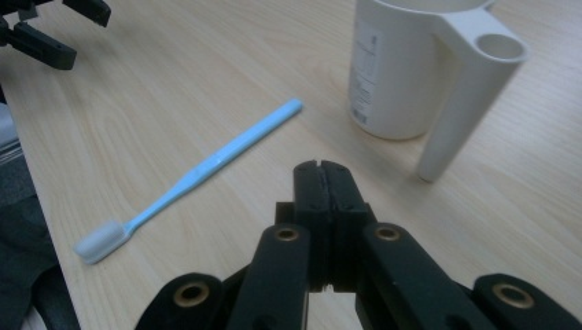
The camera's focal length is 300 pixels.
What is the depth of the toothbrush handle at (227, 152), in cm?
21.9
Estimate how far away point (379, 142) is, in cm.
22.7
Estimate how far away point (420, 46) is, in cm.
15.7
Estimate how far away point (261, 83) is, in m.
0.278
